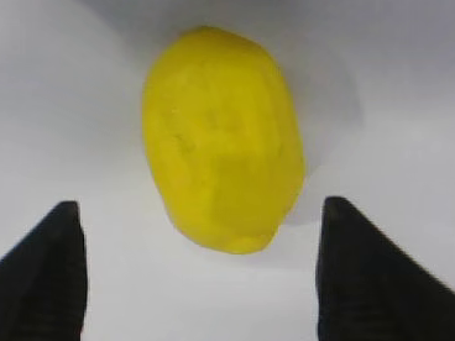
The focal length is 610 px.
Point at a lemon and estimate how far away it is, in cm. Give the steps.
Pixel: (223, 140)
Opposite edges: (148, 158), (297, 123)
Size in the image = √((297 - 148)² + (158 - 123)²) = 153 px
Real size ≈ 4.5 cm
Depth = focal length × real size / size in the image = 610 × 4.5 / 153 = 17.9 cm
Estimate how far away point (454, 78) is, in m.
0.213
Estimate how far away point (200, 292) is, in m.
0.219
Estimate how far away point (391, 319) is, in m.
0.079
